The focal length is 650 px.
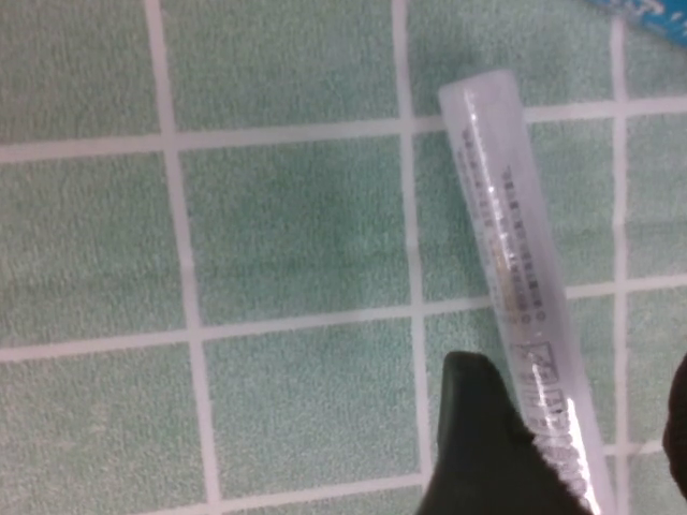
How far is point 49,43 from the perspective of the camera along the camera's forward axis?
4.59 inches

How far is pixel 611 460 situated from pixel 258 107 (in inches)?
4.24

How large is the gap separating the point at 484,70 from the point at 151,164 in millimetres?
67

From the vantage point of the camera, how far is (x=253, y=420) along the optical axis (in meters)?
0.13

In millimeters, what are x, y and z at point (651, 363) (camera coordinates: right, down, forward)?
(69, 21, 143)

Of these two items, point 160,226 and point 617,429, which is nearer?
point 160,226

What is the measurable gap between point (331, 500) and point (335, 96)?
82mm

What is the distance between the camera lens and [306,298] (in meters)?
0.13

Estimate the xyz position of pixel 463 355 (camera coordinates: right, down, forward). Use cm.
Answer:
(2.1, 1.5, 11.0)

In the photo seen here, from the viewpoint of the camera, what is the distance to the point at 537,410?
0.14m

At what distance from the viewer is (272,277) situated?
5.04 inches

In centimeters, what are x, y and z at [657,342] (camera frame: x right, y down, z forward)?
(7.0, 1.7, 14.3)

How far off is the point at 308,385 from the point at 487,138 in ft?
0.20

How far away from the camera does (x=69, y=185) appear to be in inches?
4.71

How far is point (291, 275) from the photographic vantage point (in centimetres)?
12.8

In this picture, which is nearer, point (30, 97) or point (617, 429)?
point (30, 97)

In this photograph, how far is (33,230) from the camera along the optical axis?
120mm

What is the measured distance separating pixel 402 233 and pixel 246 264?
3.2 centimetres

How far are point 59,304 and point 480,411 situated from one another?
0.08 m

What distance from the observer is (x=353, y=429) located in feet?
0.44
